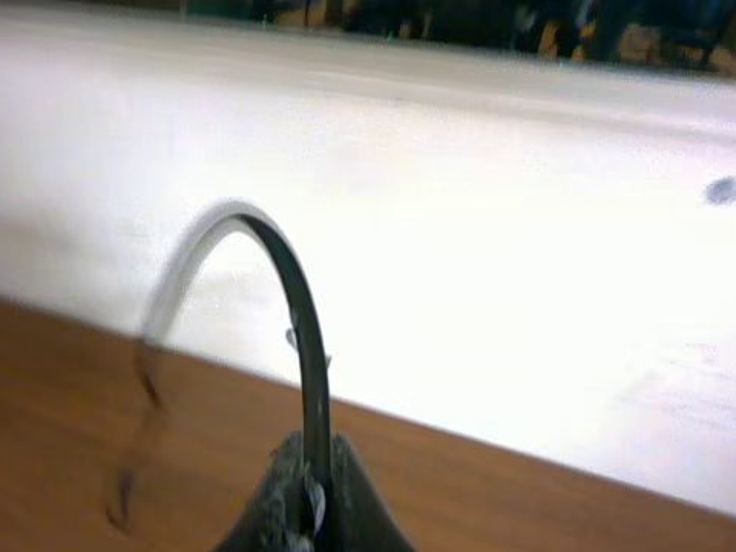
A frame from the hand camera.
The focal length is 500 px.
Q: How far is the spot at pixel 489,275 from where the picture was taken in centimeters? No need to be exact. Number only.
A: 46
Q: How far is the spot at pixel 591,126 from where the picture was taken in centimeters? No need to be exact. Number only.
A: 37
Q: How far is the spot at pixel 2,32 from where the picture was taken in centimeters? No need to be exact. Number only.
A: 45
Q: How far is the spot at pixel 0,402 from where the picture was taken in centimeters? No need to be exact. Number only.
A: 55
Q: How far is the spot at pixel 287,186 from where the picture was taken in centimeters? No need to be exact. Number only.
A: 47
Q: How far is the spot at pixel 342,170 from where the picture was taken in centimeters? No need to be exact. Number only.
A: 44
